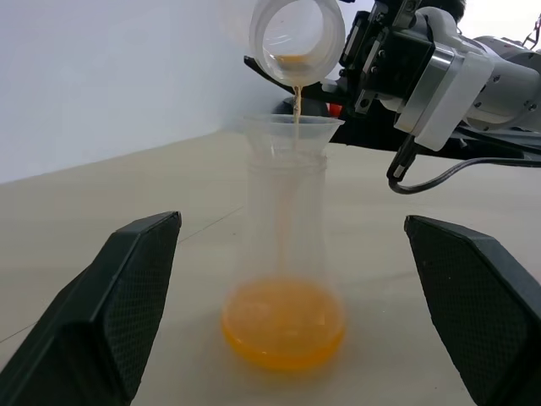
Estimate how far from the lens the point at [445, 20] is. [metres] roughly 0.193 m
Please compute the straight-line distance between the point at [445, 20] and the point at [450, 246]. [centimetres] roughly 17.4 cm
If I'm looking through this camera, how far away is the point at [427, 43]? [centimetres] roughly 17.8 cm
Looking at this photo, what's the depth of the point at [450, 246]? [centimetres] roughly 7.9 cm
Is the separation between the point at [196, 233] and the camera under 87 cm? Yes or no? yes
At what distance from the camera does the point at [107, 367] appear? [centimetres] roughly 6.1 cm
